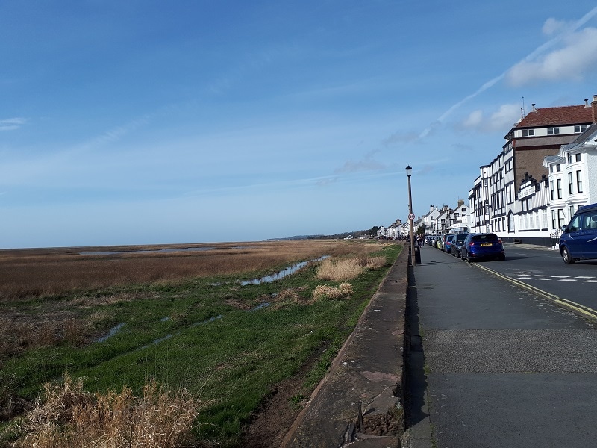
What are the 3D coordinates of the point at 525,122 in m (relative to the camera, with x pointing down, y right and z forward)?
(-13.58, 30.29, 71.06)

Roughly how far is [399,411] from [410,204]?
89.2 feet

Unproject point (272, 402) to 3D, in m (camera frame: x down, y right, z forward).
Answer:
(2.10, -0.31, 6.29)

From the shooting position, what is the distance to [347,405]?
461cm

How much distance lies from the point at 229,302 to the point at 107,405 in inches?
589

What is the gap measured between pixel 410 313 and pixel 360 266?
14.7m

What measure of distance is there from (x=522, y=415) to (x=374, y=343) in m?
2.67

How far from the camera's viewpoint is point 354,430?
4.18 metres

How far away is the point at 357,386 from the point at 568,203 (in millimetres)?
47830

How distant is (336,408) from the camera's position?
457 cm

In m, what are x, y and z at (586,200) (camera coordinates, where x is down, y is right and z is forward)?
(-1.96, 23.98, 44.44)

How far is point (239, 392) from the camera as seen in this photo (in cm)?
685

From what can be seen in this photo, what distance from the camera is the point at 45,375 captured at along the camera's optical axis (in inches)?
373

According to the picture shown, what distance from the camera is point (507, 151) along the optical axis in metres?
75.5

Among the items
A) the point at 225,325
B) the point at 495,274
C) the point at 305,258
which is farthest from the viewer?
the point at 305,258

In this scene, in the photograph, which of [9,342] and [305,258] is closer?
[9,342]

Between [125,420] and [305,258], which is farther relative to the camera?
[305,258]

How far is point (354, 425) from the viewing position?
13.8ft

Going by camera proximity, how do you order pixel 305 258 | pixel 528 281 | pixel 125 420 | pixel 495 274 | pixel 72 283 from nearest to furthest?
pixel 125 420
pixel 528 281
pixel 495 274
pixel 72 283
pixel 305 258

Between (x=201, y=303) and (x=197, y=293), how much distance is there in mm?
3639

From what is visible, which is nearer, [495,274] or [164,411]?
[164,411]

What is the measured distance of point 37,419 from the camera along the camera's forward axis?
545cm

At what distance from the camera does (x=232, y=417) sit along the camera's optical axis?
5.59 m
